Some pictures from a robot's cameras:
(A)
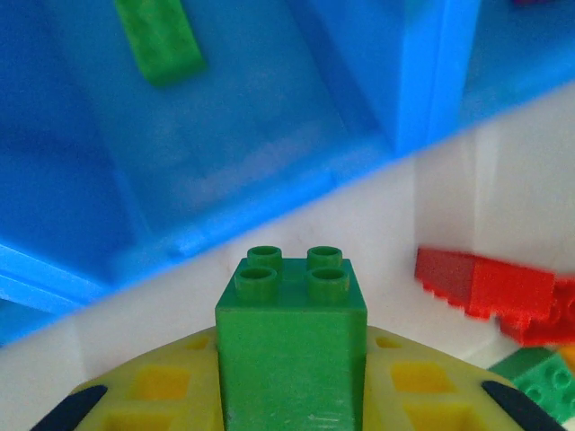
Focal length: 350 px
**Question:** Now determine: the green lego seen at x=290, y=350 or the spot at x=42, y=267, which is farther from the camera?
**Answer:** the spot at x=42, y=267

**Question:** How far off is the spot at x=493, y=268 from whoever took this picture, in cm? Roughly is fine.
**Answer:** about 14 cm

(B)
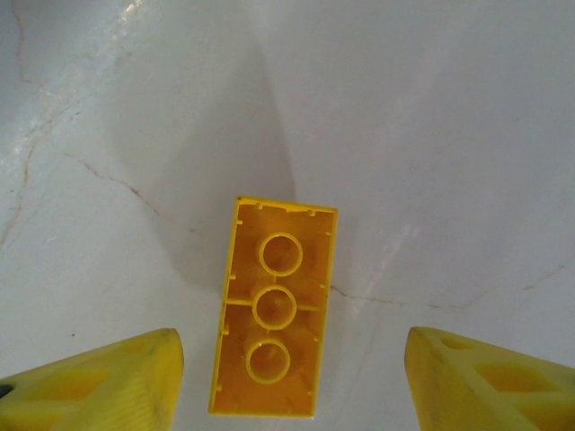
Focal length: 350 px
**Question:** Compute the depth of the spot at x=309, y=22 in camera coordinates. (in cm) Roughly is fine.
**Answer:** about 13 cm

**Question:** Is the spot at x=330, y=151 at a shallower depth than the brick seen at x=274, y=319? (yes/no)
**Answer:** no

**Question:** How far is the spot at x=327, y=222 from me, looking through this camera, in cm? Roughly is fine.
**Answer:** about 11 cm

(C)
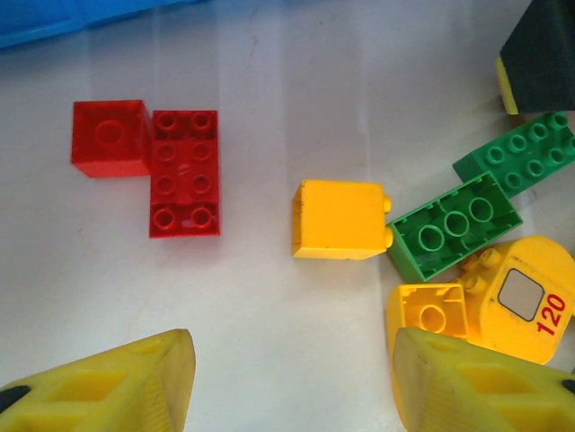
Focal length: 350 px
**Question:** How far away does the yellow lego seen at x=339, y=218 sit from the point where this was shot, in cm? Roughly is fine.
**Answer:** about 16 cm

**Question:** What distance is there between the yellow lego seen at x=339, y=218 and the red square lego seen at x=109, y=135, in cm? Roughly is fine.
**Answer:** about 11 cm

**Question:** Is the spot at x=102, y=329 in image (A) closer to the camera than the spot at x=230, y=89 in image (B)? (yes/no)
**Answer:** no

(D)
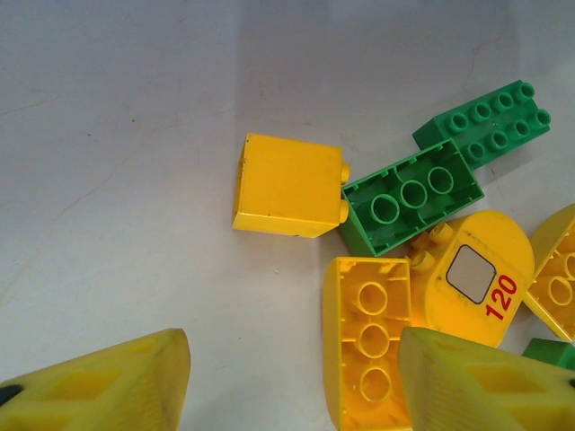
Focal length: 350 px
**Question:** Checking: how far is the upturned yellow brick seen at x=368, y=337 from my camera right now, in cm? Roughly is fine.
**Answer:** about 14 cm

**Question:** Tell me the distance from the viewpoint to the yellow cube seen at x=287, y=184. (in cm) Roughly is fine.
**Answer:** about 13 cm

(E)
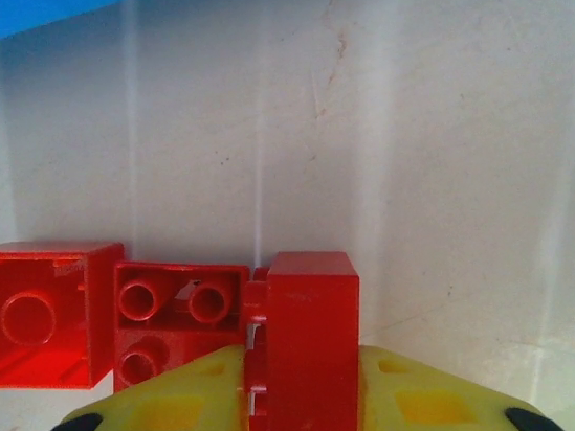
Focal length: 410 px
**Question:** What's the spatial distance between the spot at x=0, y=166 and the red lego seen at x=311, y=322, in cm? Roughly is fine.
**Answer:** about 10 cm

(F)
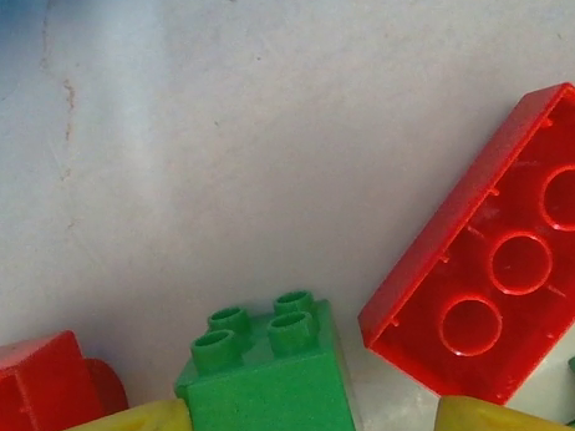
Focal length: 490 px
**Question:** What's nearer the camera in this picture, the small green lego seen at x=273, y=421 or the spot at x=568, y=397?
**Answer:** the small green lego seen at x=273, y=421

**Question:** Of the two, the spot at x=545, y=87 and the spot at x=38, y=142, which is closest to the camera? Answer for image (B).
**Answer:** the spot at x=38, y=142

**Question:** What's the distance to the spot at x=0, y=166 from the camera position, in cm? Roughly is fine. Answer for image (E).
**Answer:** about 11 cm

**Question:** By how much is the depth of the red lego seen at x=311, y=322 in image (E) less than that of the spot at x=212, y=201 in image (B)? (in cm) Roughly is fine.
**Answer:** 4 cm

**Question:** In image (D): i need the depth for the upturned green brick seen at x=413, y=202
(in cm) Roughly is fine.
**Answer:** about 16 cm

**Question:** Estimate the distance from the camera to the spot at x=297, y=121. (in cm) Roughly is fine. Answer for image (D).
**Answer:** about 17 cm

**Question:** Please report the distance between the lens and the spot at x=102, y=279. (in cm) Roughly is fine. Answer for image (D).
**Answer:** about 14 cm

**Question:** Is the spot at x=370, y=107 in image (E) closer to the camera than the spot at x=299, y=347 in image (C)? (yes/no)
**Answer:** yes

